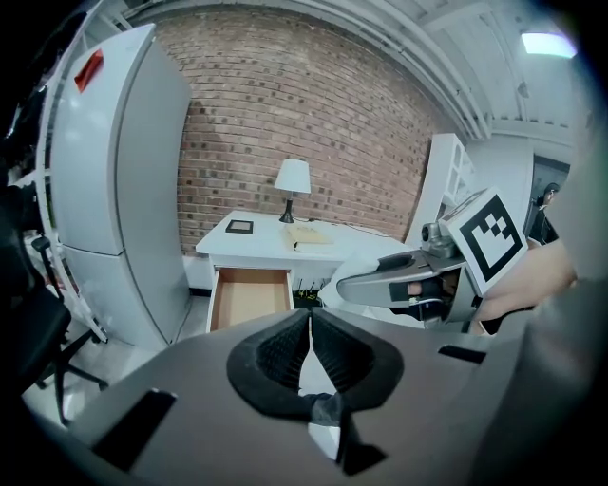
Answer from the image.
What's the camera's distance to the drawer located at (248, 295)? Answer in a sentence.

The camera's distance to the drawer located at (248, 295) comes out to 0.579 meters.

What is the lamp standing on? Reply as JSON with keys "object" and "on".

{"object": "lamp", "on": "white desk"}

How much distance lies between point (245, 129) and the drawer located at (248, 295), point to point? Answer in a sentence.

The distance from point (245, 129) to the drawer located at (248, 295) is 0.966 meters.

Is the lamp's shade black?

No, the shade is white.

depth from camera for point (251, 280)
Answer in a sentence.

Measured from the camera, point (251, 280) is 0.612 meters away.

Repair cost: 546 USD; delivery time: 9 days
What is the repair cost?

546 USD

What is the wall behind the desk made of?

Brick

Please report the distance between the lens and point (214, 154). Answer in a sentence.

Measured from the camera, point (214, 154) is 0.736 meters away.

